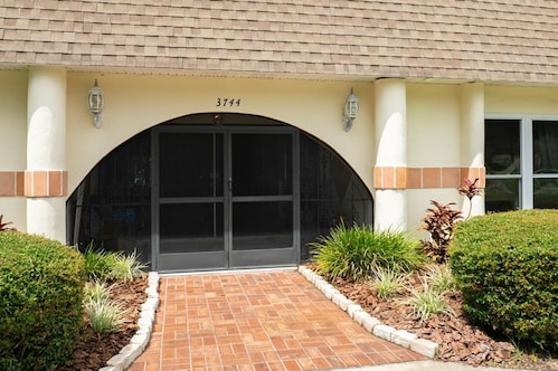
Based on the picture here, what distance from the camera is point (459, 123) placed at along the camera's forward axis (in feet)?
27.0

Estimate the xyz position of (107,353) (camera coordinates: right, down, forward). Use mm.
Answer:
(-1579, 1552, 4662)

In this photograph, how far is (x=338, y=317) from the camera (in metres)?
5.86

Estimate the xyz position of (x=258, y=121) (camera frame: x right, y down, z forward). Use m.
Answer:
(-0.32, -1.04, 7.94)

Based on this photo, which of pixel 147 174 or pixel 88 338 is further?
pixel 147 174

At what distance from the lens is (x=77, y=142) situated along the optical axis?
7.09 m

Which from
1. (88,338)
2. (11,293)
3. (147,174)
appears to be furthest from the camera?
(147,174)

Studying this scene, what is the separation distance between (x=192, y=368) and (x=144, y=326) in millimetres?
1033

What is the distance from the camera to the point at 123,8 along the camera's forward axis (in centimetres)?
679

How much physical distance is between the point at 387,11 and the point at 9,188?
6168 millimetres

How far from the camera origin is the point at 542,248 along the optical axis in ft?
15.4

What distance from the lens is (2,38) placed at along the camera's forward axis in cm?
622

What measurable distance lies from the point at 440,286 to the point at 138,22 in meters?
5.27

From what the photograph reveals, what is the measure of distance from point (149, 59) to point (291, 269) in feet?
12.9

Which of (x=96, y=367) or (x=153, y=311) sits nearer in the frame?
(x=96, y=367)

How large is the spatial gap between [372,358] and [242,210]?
12.2 feet

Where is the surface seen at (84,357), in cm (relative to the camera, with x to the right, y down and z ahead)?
(-175, 154, 454)

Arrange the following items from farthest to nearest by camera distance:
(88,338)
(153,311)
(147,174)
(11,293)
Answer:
(147,174) > (153,311) > (88,338) > (11,293)

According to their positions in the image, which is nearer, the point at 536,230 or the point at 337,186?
the point at 536,230

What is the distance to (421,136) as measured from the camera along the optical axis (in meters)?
8.11

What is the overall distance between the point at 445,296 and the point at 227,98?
4.16 meters

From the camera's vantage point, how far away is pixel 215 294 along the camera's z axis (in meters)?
6.81

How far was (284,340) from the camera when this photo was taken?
17.1ft
